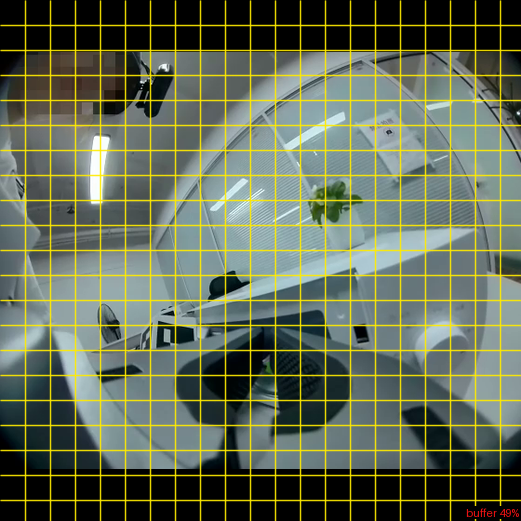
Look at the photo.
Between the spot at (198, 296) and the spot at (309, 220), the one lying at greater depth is the spot at (198, 296).
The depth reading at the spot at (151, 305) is 2.380 m.
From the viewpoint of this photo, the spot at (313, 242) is 0.911 m away.
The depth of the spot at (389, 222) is 0.623 m.
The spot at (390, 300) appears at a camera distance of 0.067 m.
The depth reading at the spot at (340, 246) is 0.241 m.
